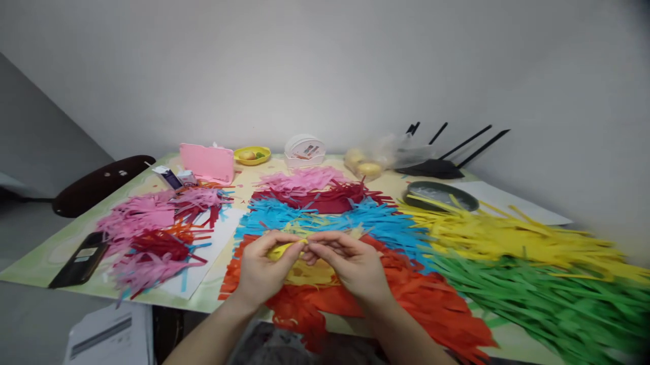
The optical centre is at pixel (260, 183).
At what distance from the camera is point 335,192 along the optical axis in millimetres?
576

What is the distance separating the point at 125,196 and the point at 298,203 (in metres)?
0.679

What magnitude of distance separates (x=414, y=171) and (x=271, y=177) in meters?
0.607

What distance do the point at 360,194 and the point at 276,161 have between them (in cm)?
42.2

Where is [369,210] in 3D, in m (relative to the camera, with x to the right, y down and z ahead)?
(0.311, 0.103, 0.463)

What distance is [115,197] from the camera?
64.5cm

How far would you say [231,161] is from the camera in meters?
0.613

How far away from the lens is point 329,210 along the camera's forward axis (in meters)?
0.497

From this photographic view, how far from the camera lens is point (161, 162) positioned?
89.4cm

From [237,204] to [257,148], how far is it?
436 mm

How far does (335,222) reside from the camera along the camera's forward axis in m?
0.465

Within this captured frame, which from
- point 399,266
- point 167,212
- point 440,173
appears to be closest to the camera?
point 399,266

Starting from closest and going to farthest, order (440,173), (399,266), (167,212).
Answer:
(399,266) < (167,212) < (440,173)

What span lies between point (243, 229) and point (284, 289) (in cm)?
20.5

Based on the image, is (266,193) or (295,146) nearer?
(266,193)

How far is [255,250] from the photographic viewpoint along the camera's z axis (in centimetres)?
20.5

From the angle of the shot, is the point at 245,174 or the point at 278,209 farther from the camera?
the point at 245,174

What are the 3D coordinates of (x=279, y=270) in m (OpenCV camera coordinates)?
(0.022, 0.139, 0.195)

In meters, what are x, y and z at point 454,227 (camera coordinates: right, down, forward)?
(0.515, 0.155, 0.429)

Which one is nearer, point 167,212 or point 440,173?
point 167,212

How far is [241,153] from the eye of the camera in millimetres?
781

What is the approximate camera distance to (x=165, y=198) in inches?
23.09

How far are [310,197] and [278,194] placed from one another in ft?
0.368
